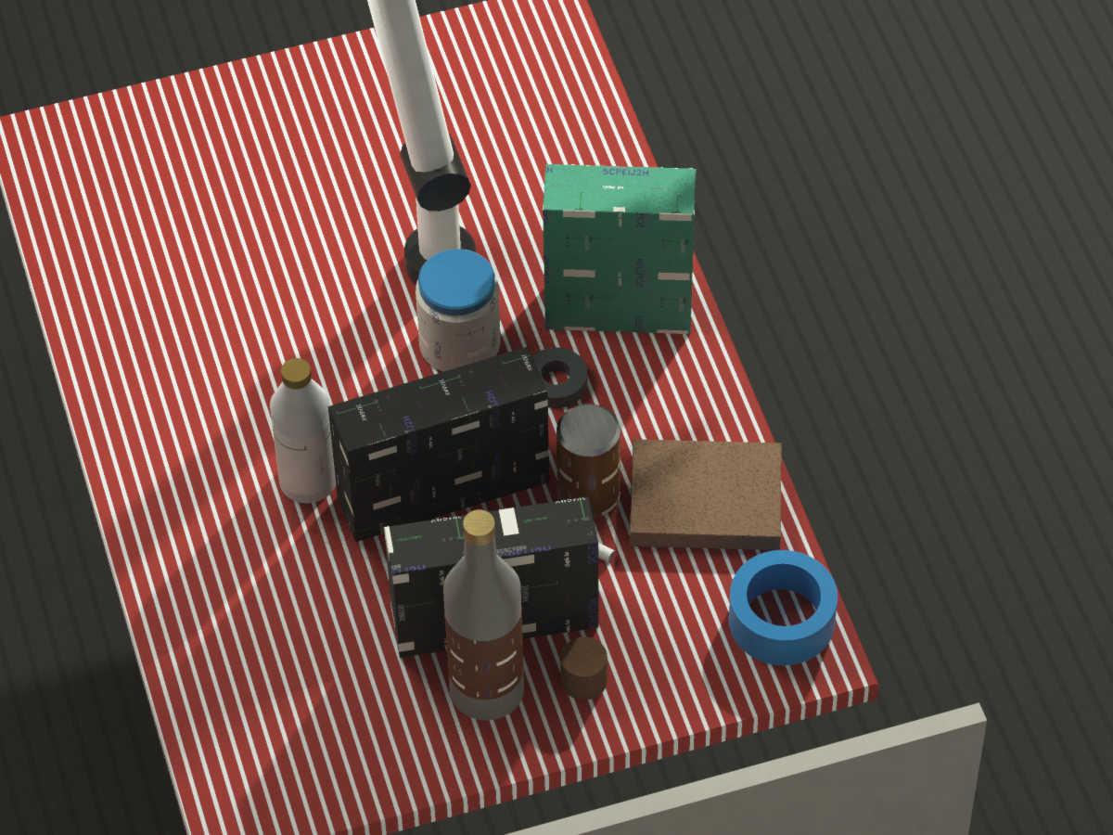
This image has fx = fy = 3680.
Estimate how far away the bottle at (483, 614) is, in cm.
358.3
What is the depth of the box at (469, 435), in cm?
381.2
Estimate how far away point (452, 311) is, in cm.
388.7
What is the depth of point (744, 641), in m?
3.75
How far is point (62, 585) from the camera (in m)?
4.72
